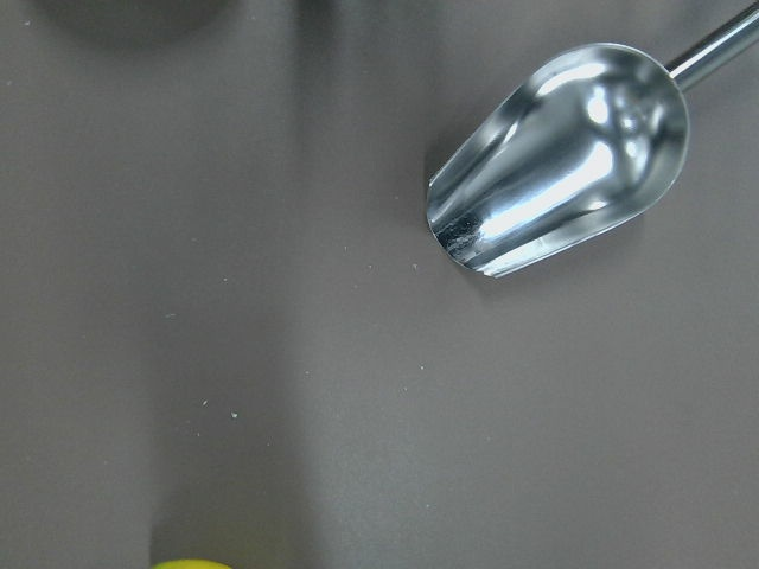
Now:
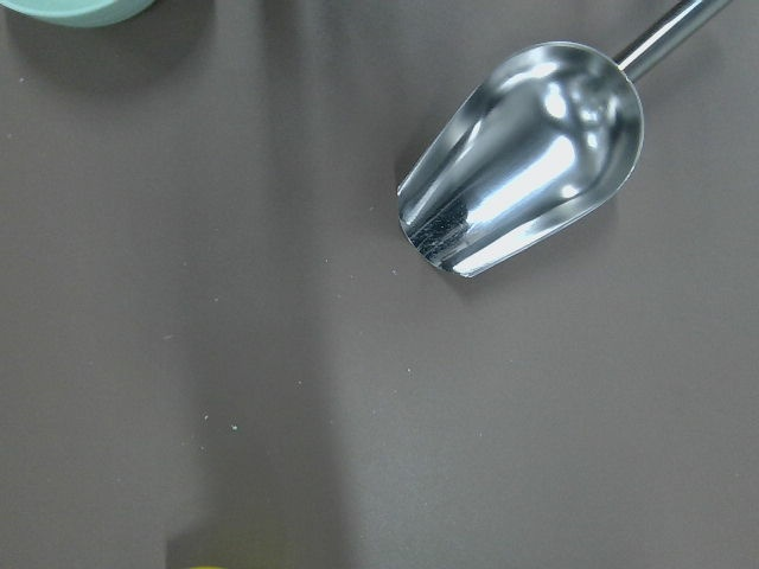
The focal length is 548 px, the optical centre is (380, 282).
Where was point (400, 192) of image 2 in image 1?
[430, 187]
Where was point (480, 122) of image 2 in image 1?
[518, 122]
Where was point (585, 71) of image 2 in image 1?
[632, 77]
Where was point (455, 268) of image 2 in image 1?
[480, 267]
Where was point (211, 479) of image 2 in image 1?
[204, 468]
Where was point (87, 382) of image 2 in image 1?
[77, 357]
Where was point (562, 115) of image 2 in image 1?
[603, 120]
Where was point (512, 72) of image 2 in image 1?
[558, 71]
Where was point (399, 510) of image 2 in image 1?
[398, 511]
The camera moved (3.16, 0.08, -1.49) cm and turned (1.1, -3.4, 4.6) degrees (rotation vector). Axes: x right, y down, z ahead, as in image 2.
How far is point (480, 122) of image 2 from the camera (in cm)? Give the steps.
In image 1: (518, 122)
Lens distortion: small
Corrected for the turn = (518, 122) rotated by (-1.1, 3.4, -4.6) degrees = (539, 119)
Disparity in x = 539 − 480 = 59 px
Pixels from centre = 539 − 380 = 159 px
Depth = (focal length × move right − pixels from centre × move ahead) / disparity = (548 × 3.16 − 159 × (-1.49)) / 59 = (1731.68 − (-236.91)) / 59 = 1968.59 / 59 = 33.4 cm
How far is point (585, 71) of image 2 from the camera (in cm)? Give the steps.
In image 1: (632, 77)
Lens distortion: small
Corrected for the turn = (632, 77) rotated by (-1.1, 3.4, -4.6) degrees = (653, 62)
Disparity in x = 653 − 585 = 68 px
Pixels from centre = 653 − 380 = 273 px
Depth = (focal length × move right − pixels from centre × move ahead) / disparity = (548 × 3.16 − 273 × (-1.49)) / 68 = (1731.68 − (-406.77)) / 68 = 2138.45 / 68 = 31.4 cm
